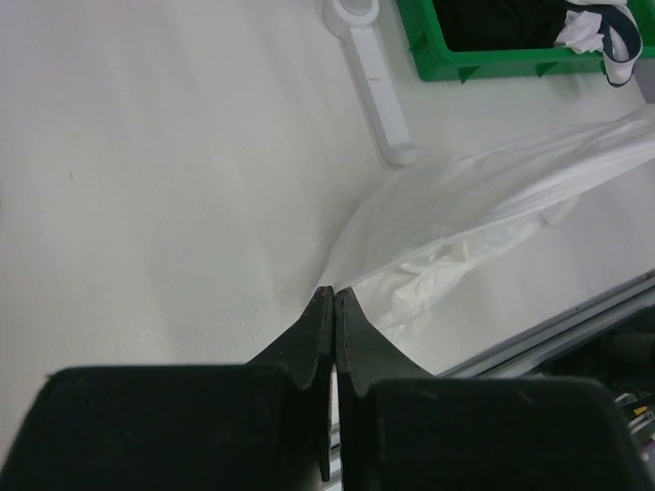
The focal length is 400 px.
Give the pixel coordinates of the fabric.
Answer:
(480, 220)

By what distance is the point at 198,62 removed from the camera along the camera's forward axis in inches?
15.27

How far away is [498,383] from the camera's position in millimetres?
33

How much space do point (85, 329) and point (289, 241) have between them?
18.3cm

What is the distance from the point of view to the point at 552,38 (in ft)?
1.546

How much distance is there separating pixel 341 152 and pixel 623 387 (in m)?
0.400

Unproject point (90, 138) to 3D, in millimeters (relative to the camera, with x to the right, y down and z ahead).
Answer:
(-211, -94, 345)

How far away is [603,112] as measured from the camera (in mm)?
558

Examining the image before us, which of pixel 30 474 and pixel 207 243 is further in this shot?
pixel 207 243

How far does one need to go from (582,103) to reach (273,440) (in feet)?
2.157

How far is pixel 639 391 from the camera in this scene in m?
0.423

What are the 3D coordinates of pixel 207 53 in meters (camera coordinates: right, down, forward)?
(-0.124, -0.191, 0.393)

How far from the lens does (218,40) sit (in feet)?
1.311

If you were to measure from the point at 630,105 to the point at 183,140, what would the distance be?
622mm

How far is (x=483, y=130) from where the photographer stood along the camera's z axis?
0.481 metres

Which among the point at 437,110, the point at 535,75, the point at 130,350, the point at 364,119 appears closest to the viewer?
the point at 130,350

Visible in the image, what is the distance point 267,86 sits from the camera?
406 millimetres

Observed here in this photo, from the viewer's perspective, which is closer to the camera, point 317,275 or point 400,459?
point 400,459
